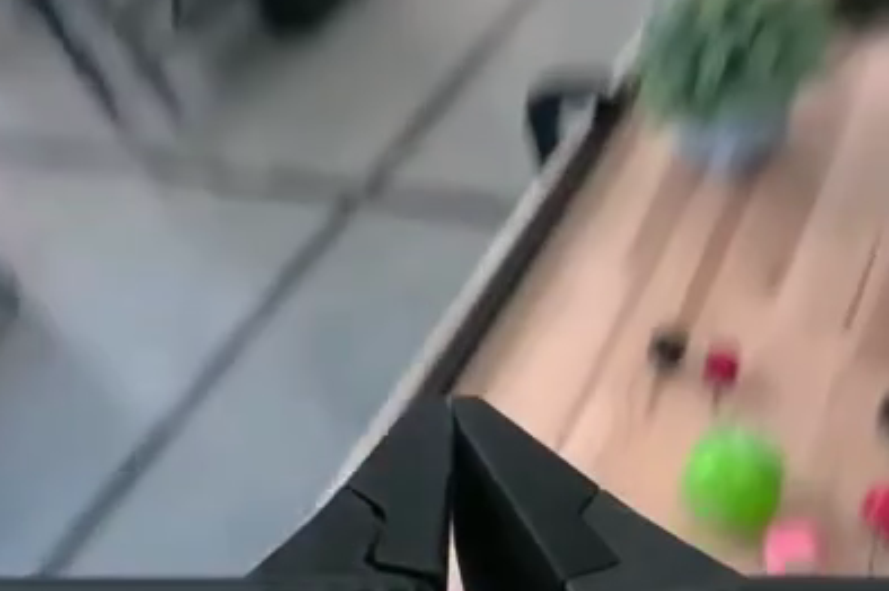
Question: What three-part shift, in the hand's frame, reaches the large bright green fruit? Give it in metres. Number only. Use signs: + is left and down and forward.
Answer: -0.184, +0.171, +0.262

